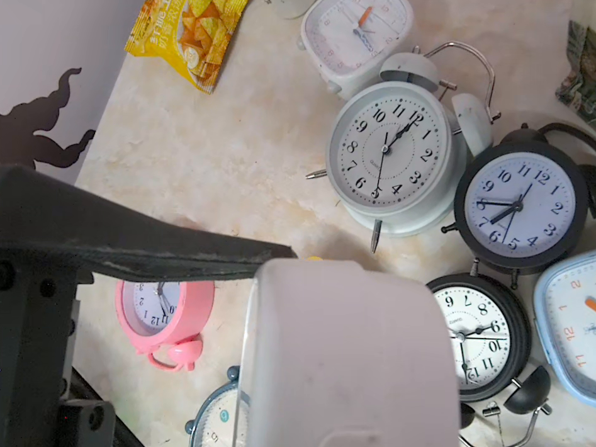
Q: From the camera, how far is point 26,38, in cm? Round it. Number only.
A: 58
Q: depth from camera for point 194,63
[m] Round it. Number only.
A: 0.50
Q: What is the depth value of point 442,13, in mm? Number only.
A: 385
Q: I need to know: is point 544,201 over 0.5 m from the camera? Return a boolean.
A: false
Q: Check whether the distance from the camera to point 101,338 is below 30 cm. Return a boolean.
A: false
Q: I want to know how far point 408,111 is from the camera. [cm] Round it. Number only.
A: 34
